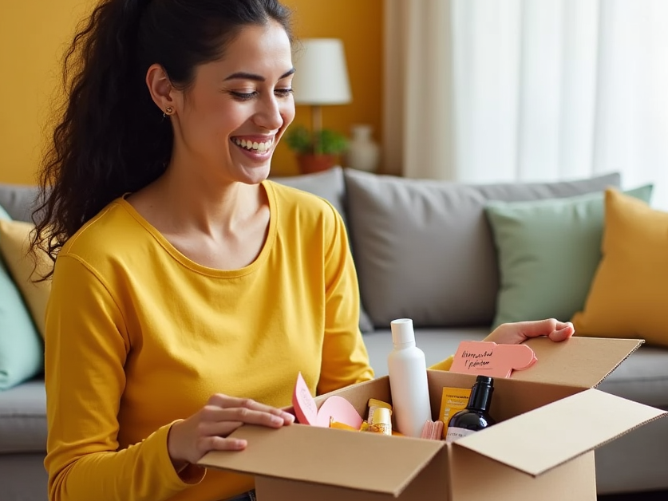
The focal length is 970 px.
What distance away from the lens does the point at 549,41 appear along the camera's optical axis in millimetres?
3594

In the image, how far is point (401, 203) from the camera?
3.05 meters

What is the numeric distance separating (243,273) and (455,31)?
2.90 meters

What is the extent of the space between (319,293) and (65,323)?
380 mm

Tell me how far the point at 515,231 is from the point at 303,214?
64.2 inches

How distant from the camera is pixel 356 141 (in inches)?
173

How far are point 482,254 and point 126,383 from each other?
6.40ft

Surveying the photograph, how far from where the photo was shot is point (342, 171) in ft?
10.5

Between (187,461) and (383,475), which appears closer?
(383,475)

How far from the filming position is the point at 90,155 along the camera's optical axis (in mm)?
1319

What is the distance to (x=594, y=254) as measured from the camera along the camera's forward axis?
9.35 feet

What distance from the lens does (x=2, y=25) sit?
4.21 m

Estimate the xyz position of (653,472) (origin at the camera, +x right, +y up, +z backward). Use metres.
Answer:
(0.83, -0.58, -2.54)

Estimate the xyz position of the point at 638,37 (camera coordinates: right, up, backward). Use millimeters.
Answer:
(1012, 709, -3214)

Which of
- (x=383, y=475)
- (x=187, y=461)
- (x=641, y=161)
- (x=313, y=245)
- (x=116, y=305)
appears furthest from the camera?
(x=641, y=161)

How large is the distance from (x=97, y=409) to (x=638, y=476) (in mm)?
1813

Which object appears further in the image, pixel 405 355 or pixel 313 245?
pixel 313 245

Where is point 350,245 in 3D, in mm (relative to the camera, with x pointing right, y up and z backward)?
(53, 16, -3048)

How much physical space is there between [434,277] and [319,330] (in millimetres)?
1649

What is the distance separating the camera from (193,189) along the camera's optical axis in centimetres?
132

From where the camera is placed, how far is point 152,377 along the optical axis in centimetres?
119

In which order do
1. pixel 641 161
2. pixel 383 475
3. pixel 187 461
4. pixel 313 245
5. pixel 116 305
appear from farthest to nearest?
pixel 641 161 > pixel 313 245 > pixel 116 305 > pixel 187 461 > pixel 383 475

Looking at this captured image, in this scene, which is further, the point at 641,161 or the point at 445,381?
the point at 641,161
